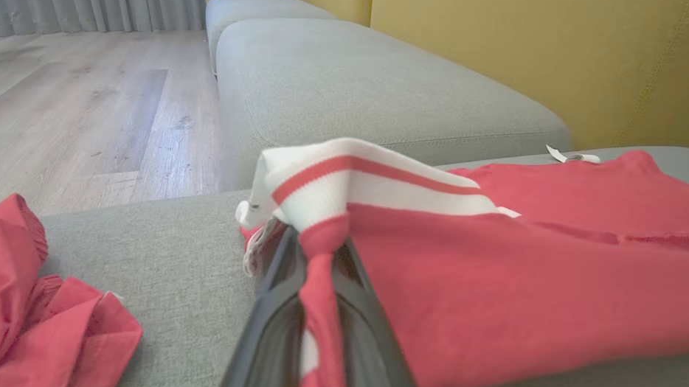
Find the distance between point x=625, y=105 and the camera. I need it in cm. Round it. Approximately 61cm
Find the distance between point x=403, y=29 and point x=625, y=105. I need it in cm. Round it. Approximately 78cm
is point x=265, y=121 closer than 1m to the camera Yes
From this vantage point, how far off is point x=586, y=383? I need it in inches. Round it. Approximately 7in
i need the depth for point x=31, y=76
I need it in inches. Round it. Approximately 68in
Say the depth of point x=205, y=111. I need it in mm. Approximately 1456mm
